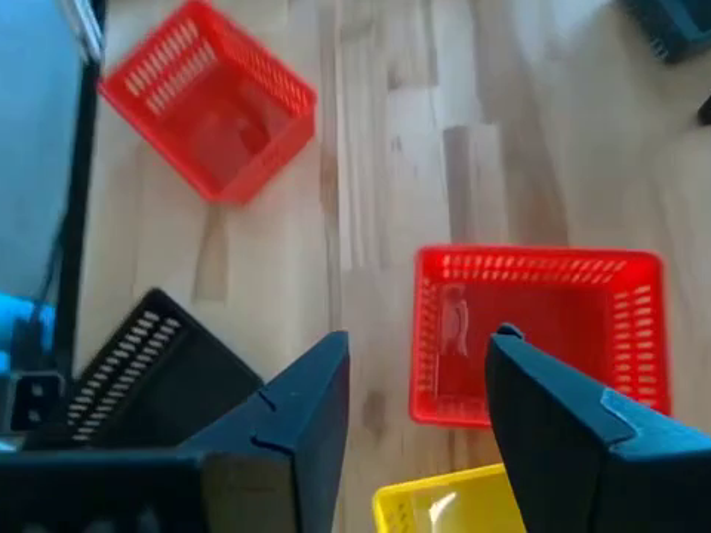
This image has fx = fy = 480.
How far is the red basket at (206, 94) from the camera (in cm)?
39.9
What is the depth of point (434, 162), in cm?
38.6
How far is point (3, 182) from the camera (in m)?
1.013
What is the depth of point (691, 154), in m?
0.361
